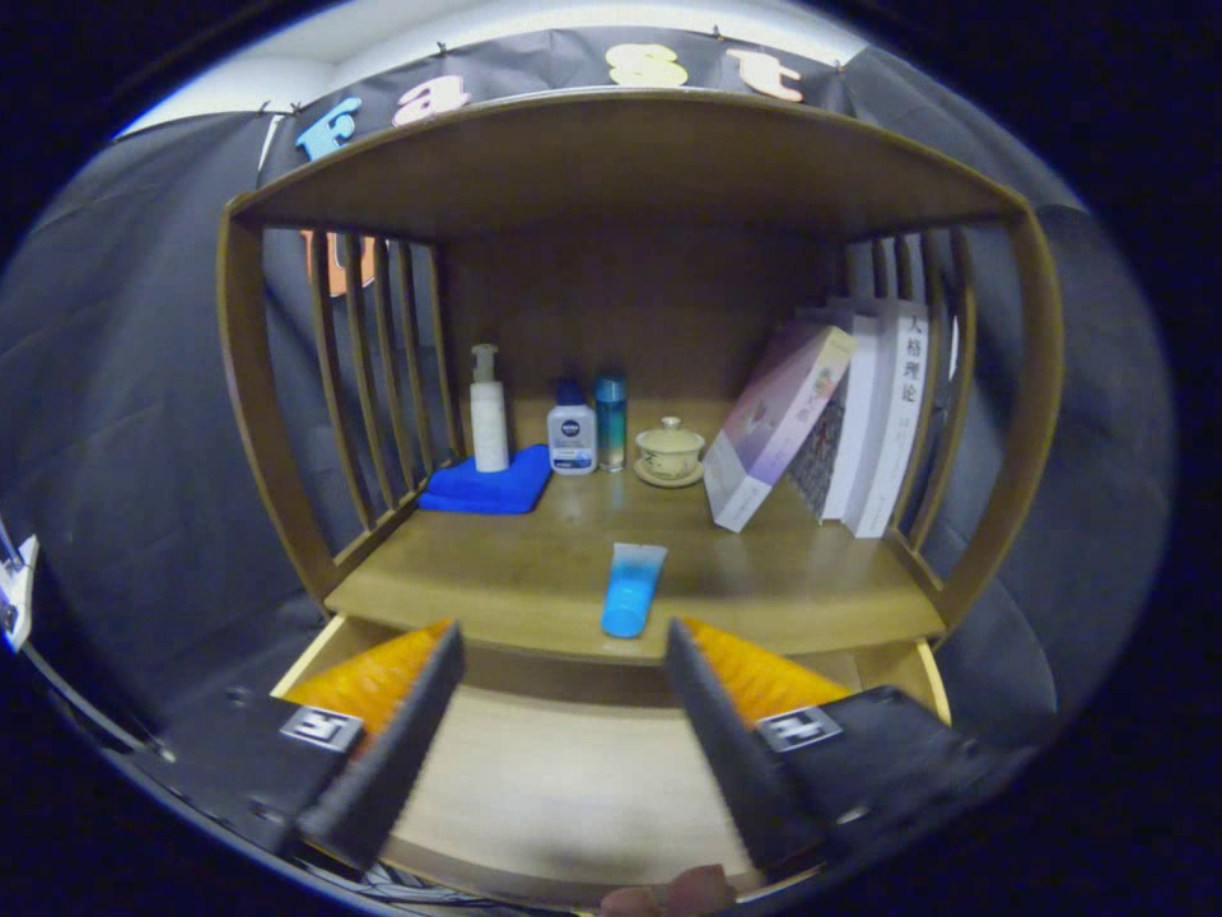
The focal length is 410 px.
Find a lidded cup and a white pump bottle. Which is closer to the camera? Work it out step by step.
Lidded cup: pixel (670, 452), depth: about 45.2 cm
White pump bottle: pixel (488, 410), depth: about 50.4 cm
Depths: 45.2 < 50.4
Closer to the camera: lidded cup
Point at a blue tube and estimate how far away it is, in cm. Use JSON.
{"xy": [633, 589], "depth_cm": 26.9}
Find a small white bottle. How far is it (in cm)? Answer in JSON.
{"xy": [572, 431], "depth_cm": 50.2}
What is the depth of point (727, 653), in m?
0.110
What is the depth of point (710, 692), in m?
0.090
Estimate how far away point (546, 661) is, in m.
0.364
